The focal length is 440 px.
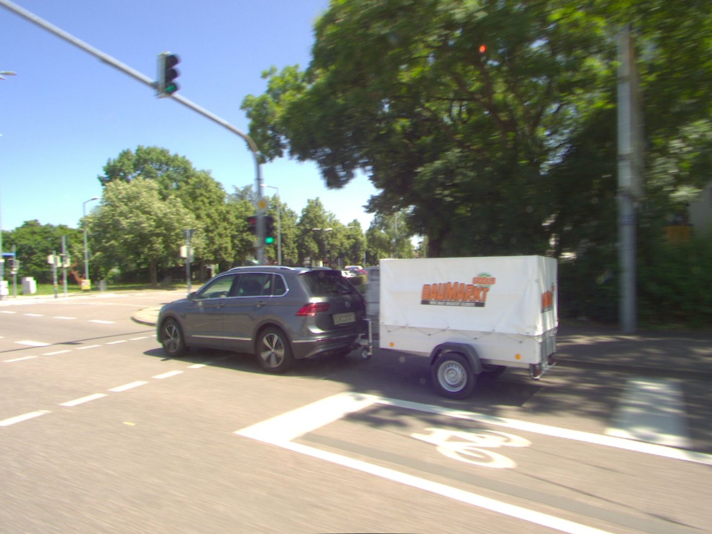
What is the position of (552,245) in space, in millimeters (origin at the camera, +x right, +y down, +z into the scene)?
(5374, -561, 11808)

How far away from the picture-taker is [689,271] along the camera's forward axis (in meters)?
8.98

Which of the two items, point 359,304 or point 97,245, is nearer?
point 359,304

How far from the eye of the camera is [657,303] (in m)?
9.38

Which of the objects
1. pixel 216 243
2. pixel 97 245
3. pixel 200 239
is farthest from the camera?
pixel 216 243

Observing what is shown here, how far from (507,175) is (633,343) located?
5480 mm

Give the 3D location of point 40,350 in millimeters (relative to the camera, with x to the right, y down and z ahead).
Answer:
(-6508, 1673, 9143)

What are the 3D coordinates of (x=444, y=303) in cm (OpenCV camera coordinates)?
(113, 45, 554)

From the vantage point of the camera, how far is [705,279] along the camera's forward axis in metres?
8.58

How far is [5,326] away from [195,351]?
10.3m

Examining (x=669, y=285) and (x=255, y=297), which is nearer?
(x=255, y=297)

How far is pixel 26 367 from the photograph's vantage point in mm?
7450

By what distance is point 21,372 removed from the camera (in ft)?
23.1

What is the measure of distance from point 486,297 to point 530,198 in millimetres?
6213

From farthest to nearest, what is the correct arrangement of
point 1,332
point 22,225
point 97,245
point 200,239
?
point 22,225 > point 200,239 > point 97,245 > point 1,332

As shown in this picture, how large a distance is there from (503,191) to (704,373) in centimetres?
664

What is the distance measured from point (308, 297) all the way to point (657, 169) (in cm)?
948

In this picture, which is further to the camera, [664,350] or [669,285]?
[669,285]

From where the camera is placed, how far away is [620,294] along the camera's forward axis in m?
9.68

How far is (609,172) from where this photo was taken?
33.5ft

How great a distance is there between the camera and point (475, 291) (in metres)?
5.27

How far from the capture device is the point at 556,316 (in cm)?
475

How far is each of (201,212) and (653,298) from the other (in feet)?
174
